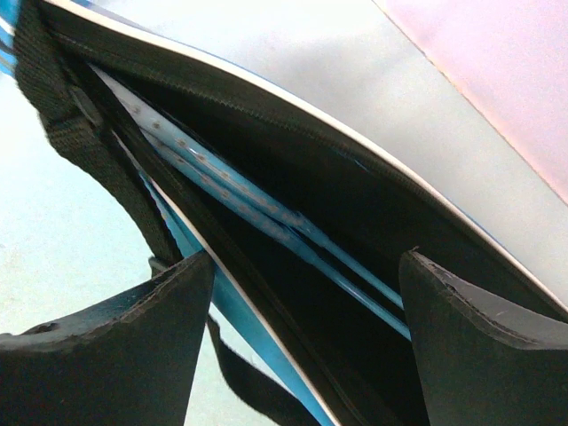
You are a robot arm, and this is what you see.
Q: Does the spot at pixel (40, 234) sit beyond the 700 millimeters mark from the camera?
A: no
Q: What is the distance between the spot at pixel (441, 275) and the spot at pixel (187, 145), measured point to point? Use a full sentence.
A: The actual distance between the spot at pixel (441, 275) and the spot at pixel (187, 145) is close to 92 millimeters.
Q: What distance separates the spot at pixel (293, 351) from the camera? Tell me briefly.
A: The spot at pixel (293, 351) sits 140 millimeters from the camera.
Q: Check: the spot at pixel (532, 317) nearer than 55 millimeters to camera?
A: no
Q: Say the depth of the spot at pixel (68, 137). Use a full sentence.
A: In camera coordinates, the spot at pixel (68, 137) has a depth of 125 millimeters.
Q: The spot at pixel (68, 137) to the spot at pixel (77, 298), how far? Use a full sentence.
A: The spot at pixel (77, 298) lies at a distance from the spot at pixel (68, 137) of about 191 millimeters.
